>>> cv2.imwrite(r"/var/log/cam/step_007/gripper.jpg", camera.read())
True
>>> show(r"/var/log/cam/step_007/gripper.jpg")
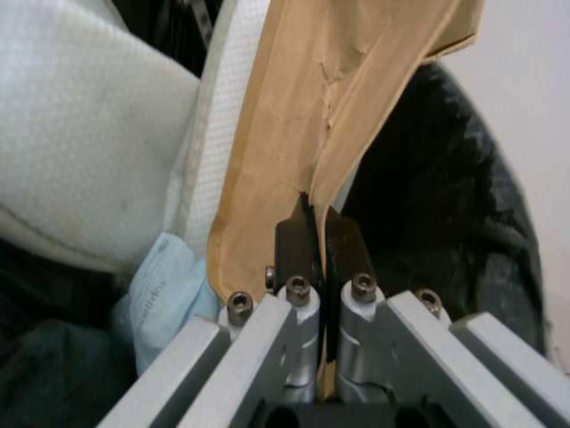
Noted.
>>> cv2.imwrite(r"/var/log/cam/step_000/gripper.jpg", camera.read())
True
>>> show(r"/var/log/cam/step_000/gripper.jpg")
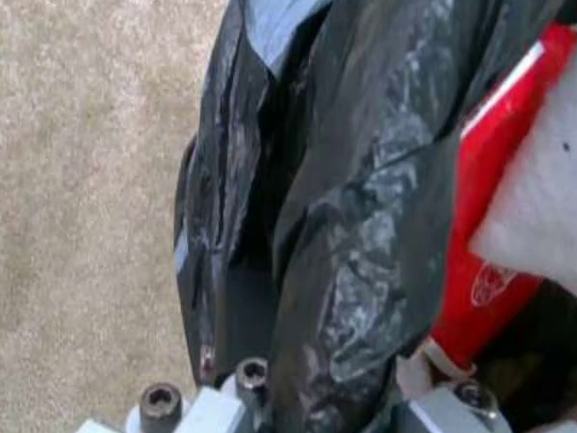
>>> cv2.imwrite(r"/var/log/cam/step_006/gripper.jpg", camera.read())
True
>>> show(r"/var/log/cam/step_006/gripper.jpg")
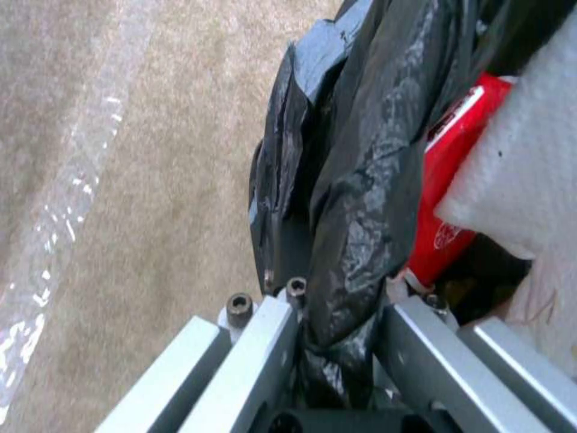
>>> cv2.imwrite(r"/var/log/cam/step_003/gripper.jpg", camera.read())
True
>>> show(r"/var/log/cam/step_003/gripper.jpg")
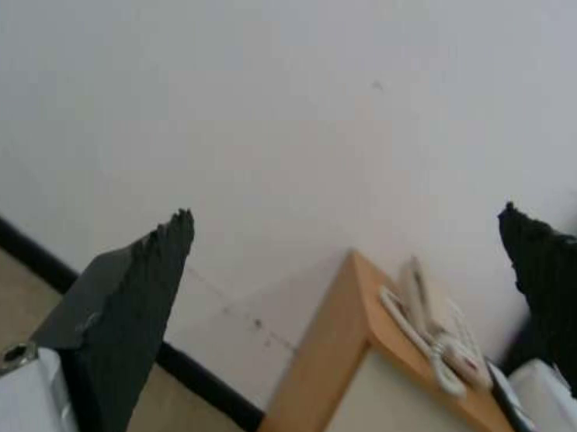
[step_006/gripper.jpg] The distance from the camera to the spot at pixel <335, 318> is 8 cm.
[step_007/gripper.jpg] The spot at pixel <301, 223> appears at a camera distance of 12 cm.
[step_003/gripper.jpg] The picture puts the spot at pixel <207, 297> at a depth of 90 cm.
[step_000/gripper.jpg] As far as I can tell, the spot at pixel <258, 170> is 11 cm from the camera.
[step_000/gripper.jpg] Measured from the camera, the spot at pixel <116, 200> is 38 cm away.
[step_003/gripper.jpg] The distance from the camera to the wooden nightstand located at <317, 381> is 64 cm.
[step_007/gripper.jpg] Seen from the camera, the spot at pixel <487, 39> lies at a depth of 65 cm.
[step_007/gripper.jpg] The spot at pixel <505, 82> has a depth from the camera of 63 cm.
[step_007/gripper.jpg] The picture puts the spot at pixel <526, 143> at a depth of 61 cm.
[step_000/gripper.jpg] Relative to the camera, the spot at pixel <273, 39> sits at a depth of 11 cm.
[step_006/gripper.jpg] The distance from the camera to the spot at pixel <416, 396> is 8 cm.
